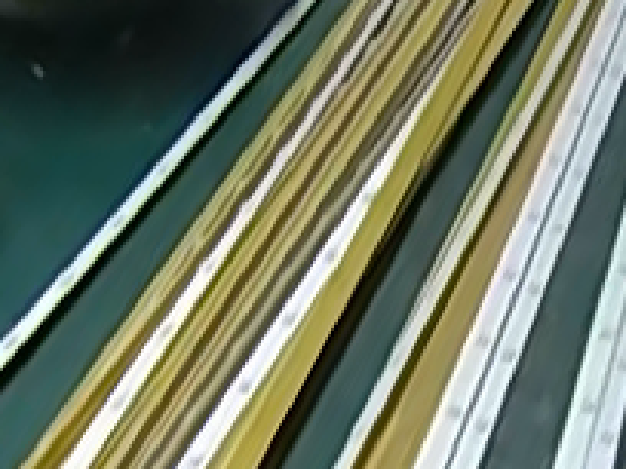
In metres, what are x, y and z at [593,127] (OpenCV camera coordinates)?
(0.073, -0.028, 0.465)

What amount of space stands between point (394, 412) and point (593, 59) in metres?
0.147

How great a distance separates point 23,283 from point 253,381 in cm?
6.3

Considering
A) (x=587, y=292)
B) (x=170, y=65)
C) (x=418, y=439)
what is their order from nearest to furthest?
(x=418, y=439), (x=587, y=292), (x=170, y=65)

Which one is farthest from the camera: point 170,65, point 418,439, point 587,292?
point 170,65

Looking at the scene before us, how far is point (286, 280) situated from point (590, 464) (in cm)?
8.1

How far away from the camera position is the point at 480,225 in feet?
1.435

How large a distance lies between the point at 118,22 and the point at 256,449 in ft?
0.552

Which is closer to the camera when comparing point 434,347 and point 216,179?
point 434,347

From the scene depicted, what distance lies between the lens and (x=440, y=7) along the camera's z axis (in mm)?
506

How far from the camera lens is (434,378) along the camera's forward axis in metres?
0.393

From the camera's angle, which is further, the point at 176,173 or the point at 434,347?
the point at 176,173

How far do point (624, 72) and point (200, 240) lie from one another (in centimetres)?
13.4

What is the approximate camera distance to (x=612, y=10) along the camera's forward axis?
506mm

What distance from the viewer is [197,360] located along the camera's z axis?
39.0cm

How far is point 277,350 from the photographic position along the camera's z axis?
1.293ft

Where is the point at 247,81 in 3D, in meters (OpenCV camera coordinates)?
(-0.018, -0.041, 0.476)

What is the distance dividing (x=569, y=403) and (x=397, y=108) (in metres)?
0.106

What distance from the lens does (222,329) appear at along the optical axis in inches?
15.72

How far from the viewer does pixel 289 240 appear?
420 mm

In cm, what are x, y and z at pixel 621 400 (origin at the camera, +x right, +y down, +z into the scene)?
(6.7, 3.6, 39.5)

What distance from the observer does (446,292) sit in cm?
41.7

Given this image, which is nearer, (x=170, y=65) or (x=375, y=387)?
(x=375, y=387)
